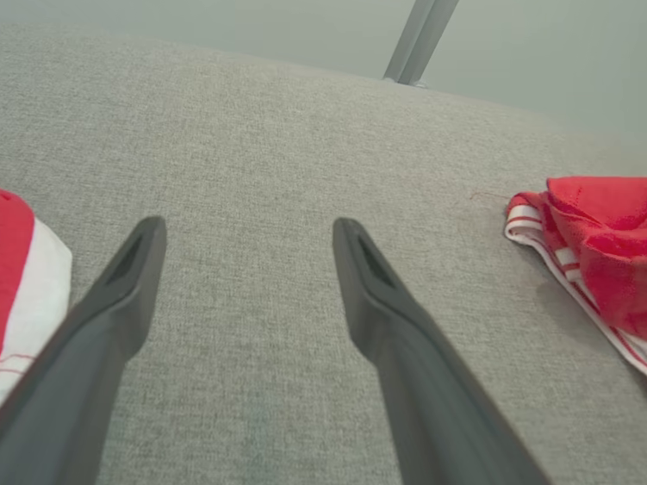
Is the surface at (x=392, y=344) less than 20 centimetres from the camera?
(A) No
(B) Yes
(B) Yes
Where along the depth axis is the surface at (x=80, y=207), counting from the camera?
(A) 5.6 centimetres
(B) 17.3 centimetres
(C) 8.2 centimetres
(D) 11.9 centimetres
(B) 17.3 centimetres
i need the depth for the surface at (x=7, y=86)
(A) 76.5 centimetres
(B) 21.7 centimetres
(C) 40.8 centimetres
(B) 21.7 centimetres
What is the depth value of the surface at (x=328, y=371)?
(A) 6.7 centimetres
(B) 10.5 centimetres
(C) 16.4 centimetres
(C) 16.4 centimetres
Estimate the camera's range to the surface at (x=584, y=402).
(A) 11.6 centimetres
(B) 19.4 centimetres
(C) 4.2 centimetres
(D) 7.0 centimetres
(B) 19.4 centimetres
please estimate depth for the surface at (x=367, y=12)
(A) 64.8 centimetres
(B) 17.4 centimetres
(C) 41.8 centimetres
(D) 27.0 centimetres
(A) 64.8 centimetres
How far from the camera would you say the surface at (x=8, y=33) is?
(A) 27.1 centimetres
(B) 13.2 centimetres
(A) 27.1 centimetres
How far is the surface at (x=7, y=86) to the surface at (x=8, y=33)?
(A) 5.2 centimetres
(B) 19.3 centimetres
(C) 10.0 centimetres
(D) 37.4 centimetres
(C) 10.0 centimetres
